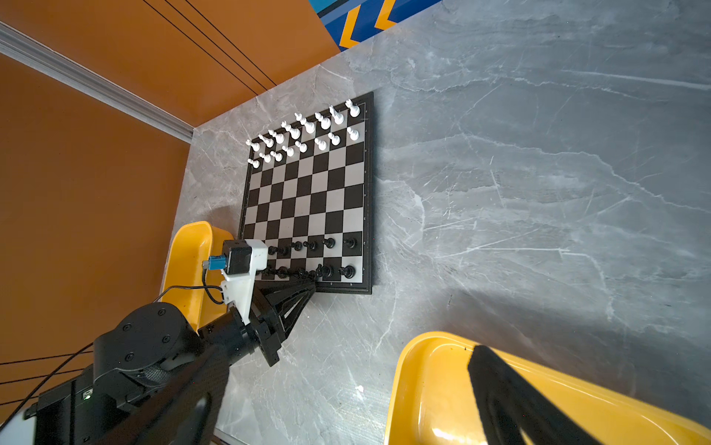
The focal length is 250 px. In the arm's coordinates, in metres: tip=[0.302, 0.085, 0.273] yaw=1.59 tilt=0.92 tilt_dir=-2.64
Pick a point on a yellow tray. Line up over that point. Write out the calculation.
Yellow tray: at (433, 414)
Where the gripper would land: (454, 318)
Error right in the image: about -0.035 m
Error up in the image: about -0.098 m
Image right, in the arm's axes = (cos(yaw), sin(yaw)) = (cos(1.59), sin(1.59)) = (-0.019, 1.000)
Image up, in the arm's axes = (-sin(yaw), cos(yaw)) = (-1.000, -0.019)
Move = error right * image right + error up * image up = -0.035 * (-0.019, 1.000) + (-0.098) * (-1.000, -0.019) = (0.099, -0.033) m
Target = tip + move = (0.302, 0.085) + (0.099, -0.033) = (0.401, 0.052) m
Distance to move = sqrt(0.099^2 + (-0.033)^2) = 0.104 m
Lined up to begin with (within 0.02 m)? 0.104 >= 0.02, so no
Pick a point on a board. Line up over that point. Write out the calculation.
Board: at (307, 193)
Where the gripper would land: (454, 318)
Error right in the image: about -0.224 m
Error up in the image: about 0.196 m
Image right, in the arm's axes = (cos(yaw), sin(yaw)) = (cos(1.59), sin(1.59)) = (-0.019, 1.000)
Image up, in the arm's axes = (-sin(yaw), cos(yaw)) = (-1.000, -0.019)
Move = error right * image right + error up * image up = -0.224 * (-0.019, 1.000) + 0.196 * (-1.000, -0.019) = (-0.192, -0.228) m
Target = tip + move = (0.302, 0.085) + (-0.192, -0.228) = (0.110, -0.143) m
Distance to move = sqrt((-0.192)^2 + (-0.228)^2) = 0.298 m
Lined up to begin with (within 0.02 m)? 0.298 >= 0.02, so no
